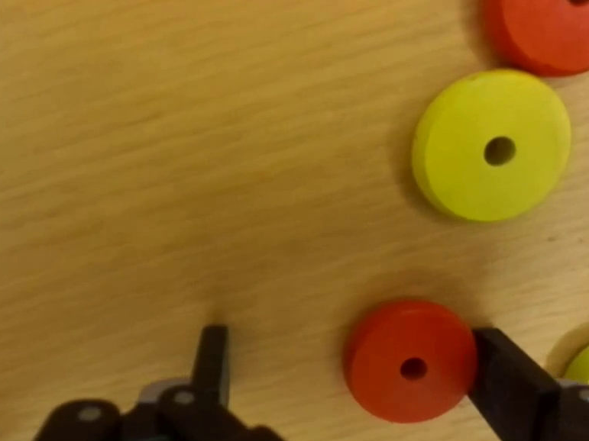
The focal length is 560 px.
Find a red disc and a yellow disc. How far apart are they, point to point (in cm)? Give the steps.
Red disc: pixel (411, 349), depth ≈ 15.3 cm
Yellow disc: pixel (493, 140), depth ≈ 13.7 cm
Difference across the image ≈ 5.6 cm
Depth difference = 15.3 - 13.7 = 1.6 cm
Distance = √(difference across the image² + depth difference²) = √(5.6² + 1.6²) = 5.8 cm
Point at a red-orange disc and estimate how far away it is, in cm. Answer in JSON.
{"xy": [557, 37], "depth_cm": 12.4}
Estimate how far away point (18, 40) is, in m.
0.131
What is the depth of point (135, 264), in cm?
15.3
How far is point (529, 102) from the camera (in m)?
0.129
